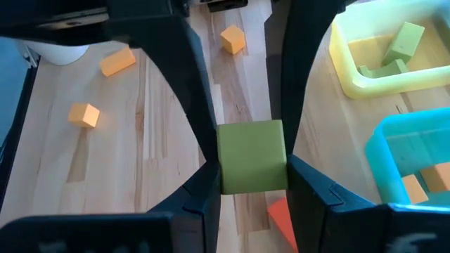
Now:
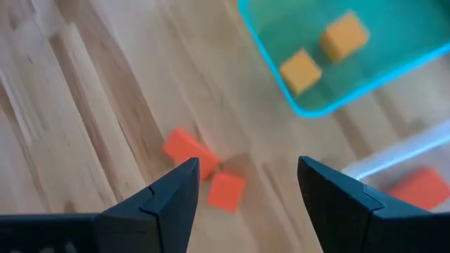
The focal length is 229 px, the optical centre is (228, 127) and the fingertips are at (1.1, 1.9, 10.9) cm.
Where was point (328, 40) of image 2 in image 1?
[436, 173]
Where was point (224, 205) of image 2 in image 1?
out of view
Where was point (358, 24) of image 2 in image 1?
out of view
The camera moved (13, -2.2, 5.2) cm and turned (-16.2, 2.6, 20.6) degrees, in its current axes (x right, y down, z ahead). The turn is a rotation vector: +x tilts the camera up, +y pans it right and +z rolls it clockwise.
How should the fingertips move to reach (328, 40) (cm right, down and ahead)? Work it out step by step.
Same point in image 1: (436, 173)
Lens distortion: small
Corrected for the turn = (436, 173) rotated by (16.2, -2.6, -20.6) degrees = (415, 35)
Parallax in x = 415 - 328 = 87 px
Pixels from centre = 415 - 228 = 187 px
Depth = (focal length * move right - pixels from centre * move ahead) / parallax = (229 * 13 - 187 * 5.2) / 87 = (2977 - 972.4) / 87 = 2004.6 / 87 = 23.0 cm
Right of the camera: about 10.2 cm
Down from the camera: about -8.9 cm
From the fingertips = (right, down, depth) - fingertips = (10.2, -8.9, 23.0) - (1.1, 1.9, 10.9) = (9.1, -10.8, 12.1) cm
Would the fingertips close on that exact spot? no
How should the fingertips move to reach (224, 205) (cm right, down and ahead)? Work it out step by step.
Same point in image 1: out of view, so can't triangulate
Depth: about 22.4 cm
Right of the camera = (x - centre x) * depth / focal length = (224 - 228) * 22.4 / 229 = -0.4 cm
Down from the camera = (y - centre y) * depth / focal length = (205 - 127) * 22.4 / 229 = 7.6 cm
From the fingertips = (right, down, depth) - fingertips = (-0.4, 7.6, 22.4) - (1.1, 1.9, 10.9) = (-1.5, 5.7, 11.5) cm
Would the fingertips close on that exact spot? no
